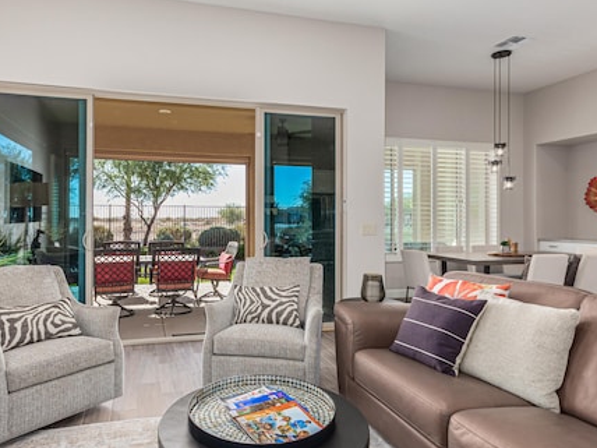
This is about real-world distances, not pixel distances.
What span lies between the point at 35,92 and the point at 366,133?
3.16 metres

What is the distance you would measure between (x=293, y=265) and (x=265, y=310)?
44cm

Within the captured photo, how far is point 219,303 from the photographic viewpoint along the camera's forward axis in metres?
3.10

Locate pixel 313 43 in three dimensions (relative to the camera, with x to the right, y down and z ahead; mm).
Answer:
(134, -1809, 4530)

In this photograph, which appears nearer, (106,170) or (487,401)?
(487,401)

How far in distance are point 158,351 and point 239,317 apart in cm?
125

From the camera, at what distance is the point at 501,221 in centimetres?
714

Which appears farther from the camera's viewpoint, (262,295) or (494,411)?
(262,295)

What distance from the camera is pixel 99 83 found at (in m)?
3.79

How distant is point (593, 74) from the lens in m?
6.35

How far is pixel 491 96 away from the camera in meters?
7.19

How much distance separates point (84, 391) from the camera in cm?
248

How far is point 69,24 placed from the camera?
368 centimetres

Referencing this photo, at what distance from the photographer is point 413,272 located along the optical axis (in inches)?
215

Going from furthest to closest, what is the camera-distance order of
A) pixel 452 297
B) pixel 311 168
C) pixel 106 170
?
pixel 106 170, pixel 311 168, pixel 452 297

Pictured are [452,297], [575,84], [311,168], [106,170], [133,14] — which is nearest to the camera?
[452,297]

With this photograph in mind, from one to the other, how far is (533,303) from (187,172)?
871cm

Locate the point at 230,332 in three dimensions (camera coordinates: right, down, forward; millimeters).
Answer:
(-441, 697, 2871)

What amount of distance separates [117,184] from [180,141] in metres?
2.98

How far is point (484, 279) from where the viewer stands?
273 cm

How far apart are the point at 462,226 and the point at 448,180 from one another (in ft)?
2.32

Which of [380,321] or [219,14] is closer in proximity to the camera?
[380,321]

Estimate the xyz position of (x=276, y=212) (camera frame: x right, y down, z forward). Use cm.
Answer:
(-23, -11, 457)
